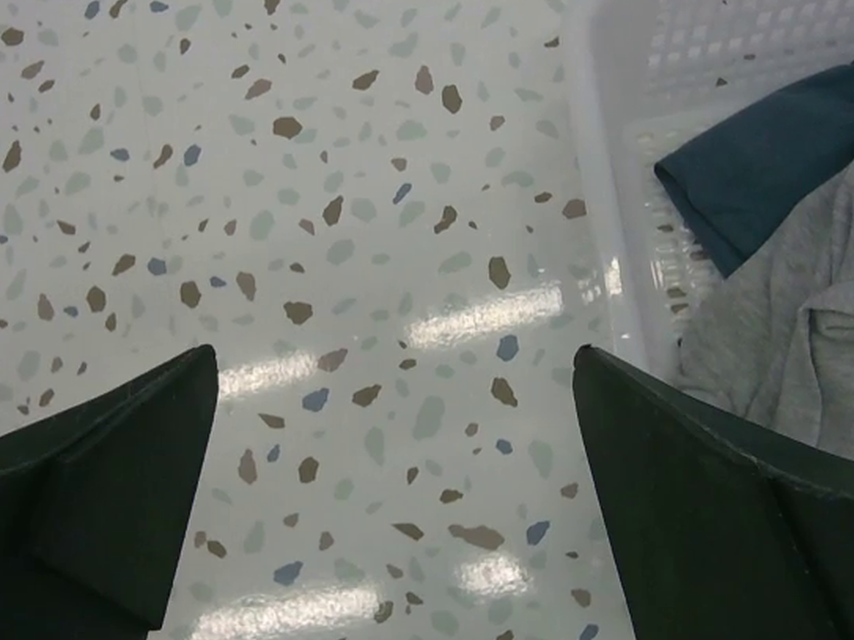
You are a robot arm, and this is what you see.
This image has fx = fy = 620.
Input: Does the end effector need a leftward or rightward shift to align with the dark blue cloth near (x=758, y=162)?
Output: right
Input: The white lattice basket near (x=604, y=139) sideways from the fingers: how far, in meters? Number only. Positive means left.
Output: -0.091
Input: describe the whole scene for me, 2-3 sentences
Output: A pale surface with brown, blue and greenish flecks fills most of the view, with bright light reflections on it. On the right is a white perforated plastic basket holding a dark blue cloth and a grey one. Two dark gripper fingers reach in from the lower left and lower right.
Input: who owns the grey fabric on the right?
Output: Can't tell who owns it from the photo.
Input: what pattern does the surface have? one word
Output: Speckled
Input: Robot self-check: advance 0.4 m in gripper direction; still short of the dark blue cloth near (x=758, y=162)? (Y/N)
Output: N
